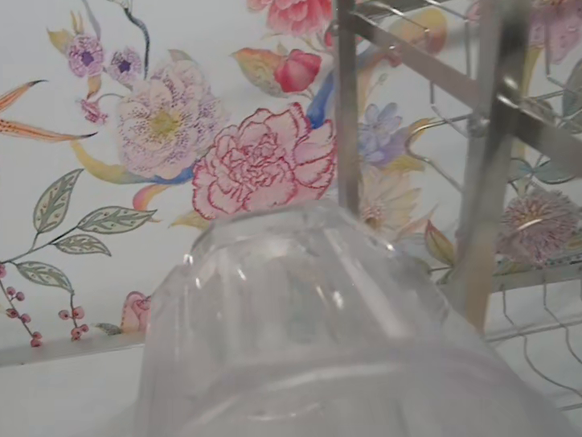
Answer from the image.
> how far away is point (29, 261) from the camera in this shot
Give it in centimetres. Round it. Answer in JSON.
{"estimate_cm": 59}
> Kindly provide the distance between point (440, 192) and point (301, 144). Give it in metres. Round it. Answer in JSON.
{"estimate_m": 0.17}
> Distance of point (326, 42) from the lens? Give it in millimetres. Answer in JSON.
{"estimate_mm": 565}
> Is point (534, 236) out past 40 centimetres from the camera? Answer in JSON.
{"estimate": true}
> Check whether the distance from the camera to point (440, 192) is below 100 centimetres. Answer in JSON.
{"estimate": true}
